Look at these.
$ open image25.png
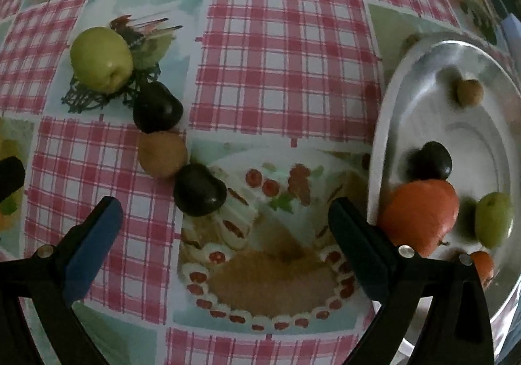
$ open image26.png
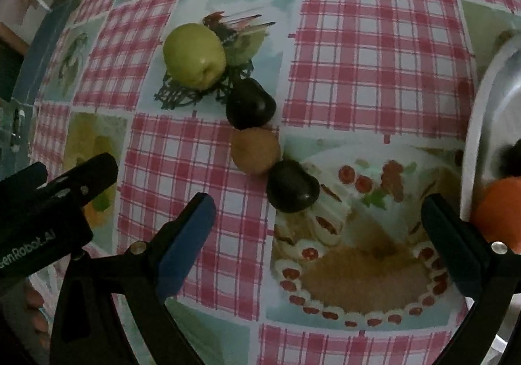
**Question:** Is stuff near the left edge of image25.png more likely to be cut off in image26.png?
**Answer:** no

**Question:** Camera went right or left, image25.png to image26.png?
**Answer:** left

